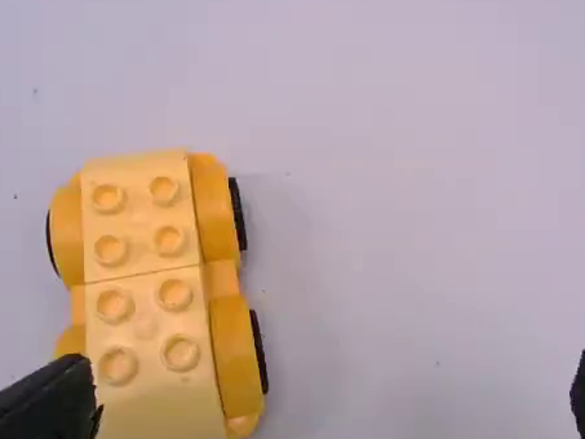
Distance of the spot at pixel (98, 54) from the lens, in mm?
224 mm.
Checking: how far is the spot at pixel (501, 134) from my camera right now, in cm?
21.8 cm.
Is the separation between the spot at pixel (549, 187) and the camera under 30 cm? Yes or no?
Yes.
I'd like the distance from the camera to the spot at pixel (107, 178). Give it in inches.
6.2 in.
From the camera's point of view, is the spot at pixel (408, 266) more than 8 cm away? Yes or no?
Yes.
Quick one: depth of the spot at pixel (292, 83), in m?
0.223 m.
